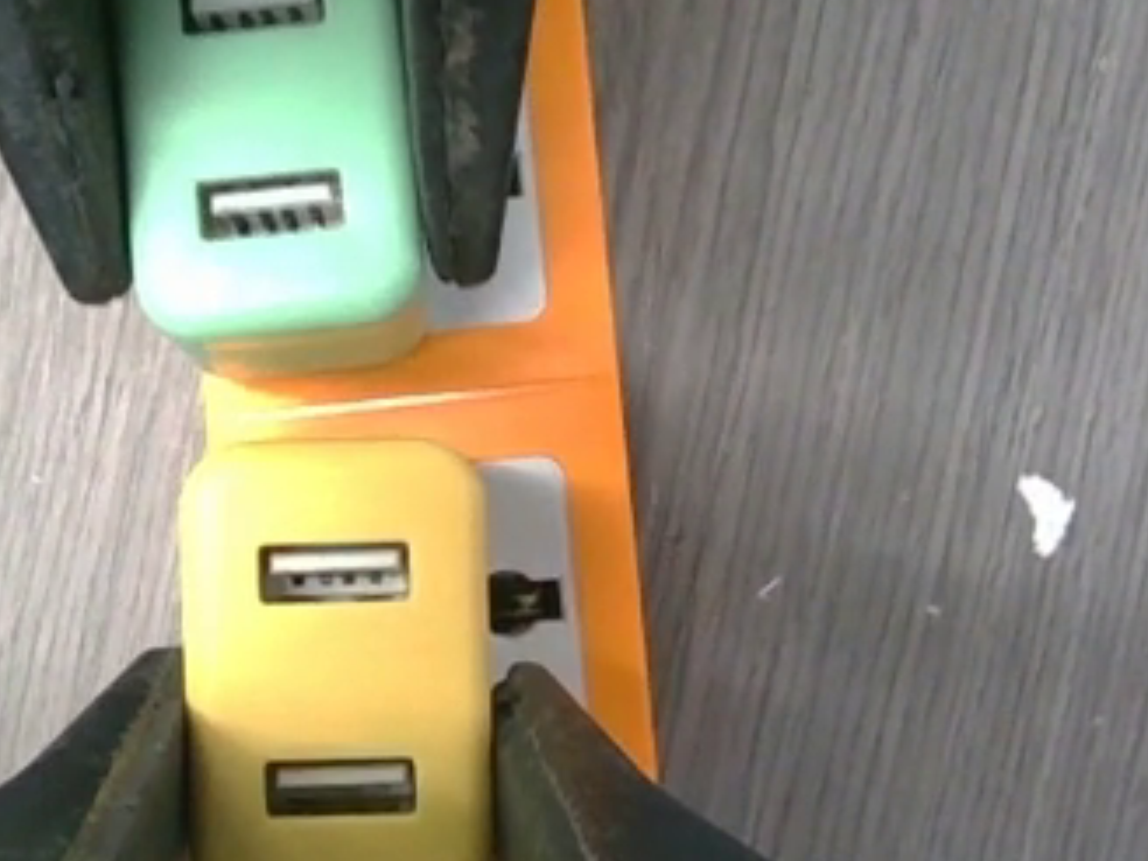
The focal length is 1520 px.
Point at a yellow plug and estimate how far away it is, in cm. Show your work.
Position in the image: (330, 666)
Opposite edges: (187, 675), (495, 675)
Span in pixels = 495 - 187 = 308 px
Physical span ≈ 2.5 cm
Distance = focal length · physical span / span in pixels = 1520 · 2.5 / 308 = 12.3 cm
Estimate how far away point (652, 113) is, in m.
0.203
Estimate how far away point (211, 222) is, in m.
0.121
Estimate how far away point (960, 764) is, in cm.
20.1
